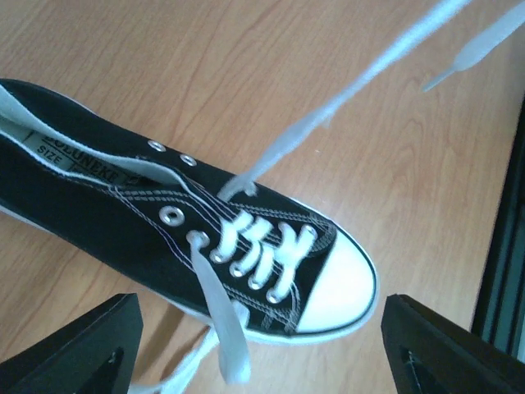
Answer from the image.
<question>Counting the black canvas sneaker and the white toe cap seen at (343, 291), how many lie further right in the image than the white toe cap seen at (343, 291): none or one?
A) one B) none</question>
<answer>B) none</answer>
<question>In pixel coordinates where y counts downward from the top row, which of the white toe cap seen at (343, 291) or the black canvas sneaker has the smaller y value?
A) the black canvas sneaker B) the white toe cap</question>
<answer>A) the black canvas sneaker</answer>
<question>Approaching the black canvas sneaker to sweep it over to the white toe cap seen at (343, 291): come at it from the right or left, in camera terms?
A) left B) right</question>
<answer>A) left</answer>
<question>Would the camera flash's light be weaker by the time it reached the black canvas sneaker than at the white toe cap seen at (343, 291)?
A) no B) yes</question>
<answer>A) no</answer>
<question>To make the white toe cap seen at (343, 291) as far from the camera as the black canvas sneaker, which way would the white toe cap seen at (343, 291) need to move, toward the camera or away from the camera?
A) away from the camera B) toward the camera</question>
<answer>B) toward the camera</answer>
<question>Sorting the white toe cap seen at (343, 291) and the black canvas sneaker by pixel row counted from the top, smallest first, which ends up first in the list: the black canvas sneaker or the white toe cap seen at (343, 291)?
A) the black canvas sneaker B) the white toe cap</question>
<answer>A) the black canvas sneaker</answer>
